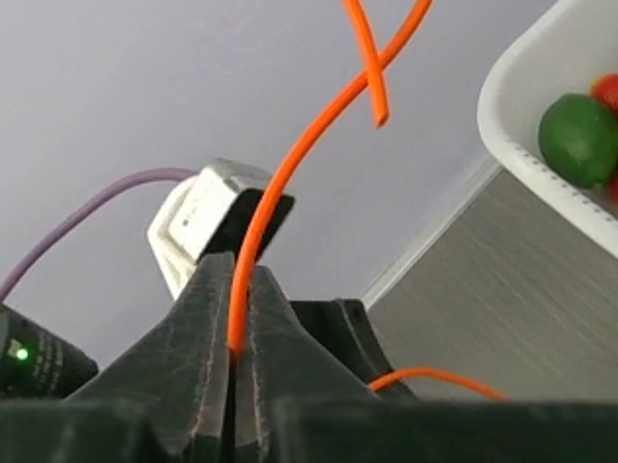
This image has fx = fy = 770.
Estimate the true distance between pixel (419,92) and pixel (354,229). A rough figure will do.
17 centimetres.
I'd like to know the distance between pixel (411,153) and pixel (572,192). A rough figure will do.
31 centimetres.
90 centimetres: is pixel (225,10) farther than that from the camera?
Nope.
What's farther from the viewpoint: pixel (419,92) or pixel (572,192)?
Pixel (419,92).
Tell me if pixel (591,122) is nearer to the camera than 100 centimetres.
Yep.
